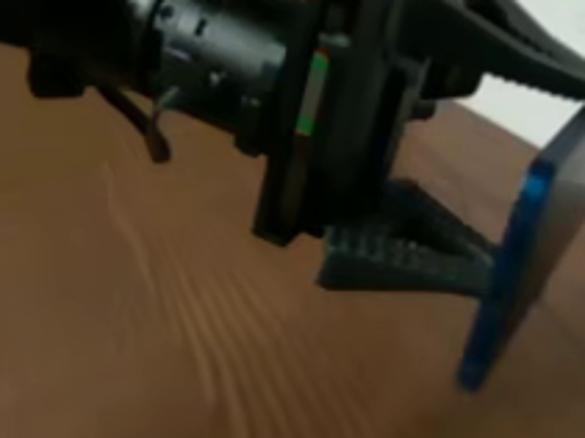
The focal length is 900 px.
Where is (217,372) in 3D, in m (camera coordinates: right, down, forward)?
(-0.045, 0.098, 0.588)

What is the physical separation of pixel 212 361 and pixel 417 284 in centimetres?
31.0

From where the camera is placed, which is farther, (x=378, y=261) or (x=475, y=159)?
(x=475, y=159)

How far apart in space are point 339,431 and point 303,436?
0.069ft

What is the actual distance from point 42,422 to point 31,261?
226mm

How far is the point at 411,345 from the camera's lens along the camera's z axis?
0.570 metres

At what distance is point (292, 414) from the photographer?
53.5cm

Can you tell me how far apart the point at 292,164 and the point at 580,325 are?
0.310 meters

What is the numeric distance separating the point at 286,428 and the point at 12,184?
1.699 feet

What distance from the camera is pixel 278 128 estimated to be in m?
0.304

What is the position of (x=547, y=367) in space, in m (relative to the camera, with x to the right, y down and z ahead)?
(0.153, 0.089, 0.520)

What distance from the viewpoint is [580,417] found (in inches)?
18.78

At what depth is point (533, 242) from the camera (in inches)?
9.20

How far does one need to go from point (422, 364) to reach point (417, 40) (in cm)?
31.4

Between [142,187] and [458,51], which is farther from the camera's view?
[142,187]

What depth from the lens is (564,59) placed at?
28.9 cm

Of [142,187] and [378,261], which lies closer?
[378,261]

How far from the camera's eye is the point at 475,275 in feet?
1.032

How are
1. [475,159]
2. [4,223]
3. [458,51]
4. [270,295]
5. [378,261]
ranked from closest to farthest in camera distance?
[458,51] → [378,261] → [270,295] → [475,159] → [4,223]

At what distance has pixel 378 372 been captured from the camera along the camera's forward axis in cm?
55.1

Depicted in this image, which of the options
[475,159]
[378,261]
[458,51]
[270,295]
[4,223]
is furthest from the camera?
[4,223]

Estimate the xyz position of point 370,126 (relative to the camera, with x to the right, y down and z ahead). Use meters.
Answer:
(0.028, -0.032, 0.315)

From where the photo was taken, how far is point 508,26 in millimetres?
297
